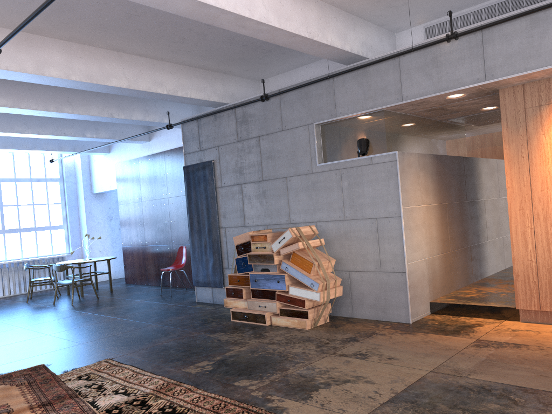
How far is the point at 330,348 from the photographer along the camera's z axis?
16.9 feet

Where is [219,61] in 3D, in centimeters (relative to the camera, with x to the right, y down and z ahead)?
(-121, -246, 755)

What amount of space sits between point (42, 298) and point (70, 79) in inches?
265

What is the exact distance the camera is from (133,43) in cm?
651

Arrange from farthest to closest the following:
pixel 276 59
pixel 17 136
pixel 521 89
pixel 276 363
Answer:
pixel 17 136 → pixel 276 59 → pixel 521 89 → pixel 276 363

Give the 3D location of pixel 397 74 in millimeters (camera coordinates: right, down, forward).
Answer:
(1228, -1744, 5829)

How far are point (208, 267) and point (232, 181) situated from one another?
5.39ft

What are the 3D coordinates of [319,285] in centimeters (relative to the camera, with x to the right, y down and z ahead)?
(29, 84, 590)

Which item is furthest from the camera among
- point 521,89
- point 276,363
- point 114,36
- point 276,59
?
point 276,59

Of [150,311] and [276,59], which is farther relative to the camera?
[150,311]

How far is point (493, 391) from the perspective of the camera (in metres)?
3.67

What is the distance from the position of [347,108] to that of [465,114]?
192 centimetres

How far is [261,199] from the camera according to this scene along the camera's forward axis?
296 inches

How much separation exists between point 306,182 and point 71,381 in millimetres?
3858

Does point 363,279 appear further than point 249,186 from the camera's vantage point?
No

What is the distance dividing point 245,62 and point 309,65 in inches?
43.7

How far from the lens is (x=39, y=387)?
15.1 feet

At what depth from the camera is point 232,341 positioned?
5781 millimetres

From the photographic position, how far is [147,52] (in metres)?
6.85

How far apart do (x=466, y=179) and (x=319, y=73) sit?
295 cm

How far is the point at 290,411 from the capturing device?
3.62 metres

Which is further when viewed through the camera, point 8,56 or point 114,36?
point 114,36

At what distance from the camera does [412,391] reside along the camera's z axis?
3788 mm
